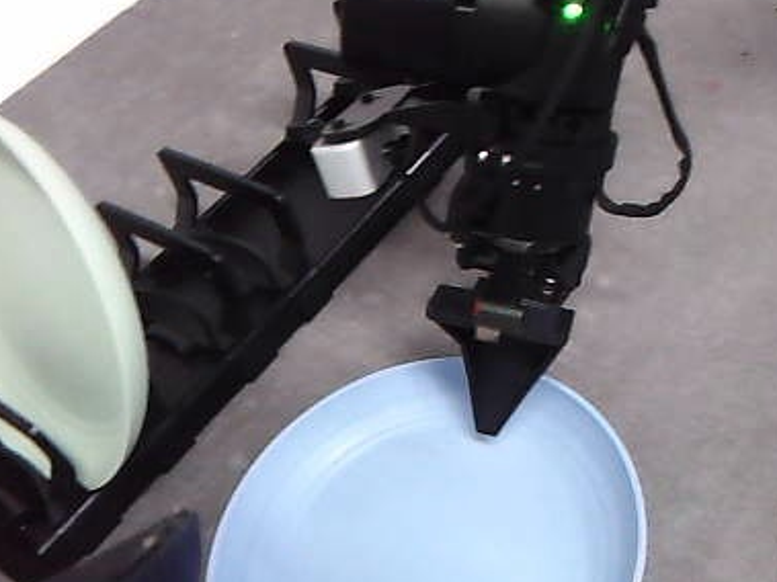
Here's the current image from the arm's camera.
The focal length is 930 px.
depth of the rack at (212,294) - 53.7 cm
range to the green plate at (17,306) from gripper tips - 43.6 cm
the blue plate at (427,572) relative offset (hand frame) - left 3.0 cm, down 17.4 cm, forward 24.8 cm
the rack L-R distance from jaws - left 16.2 cm
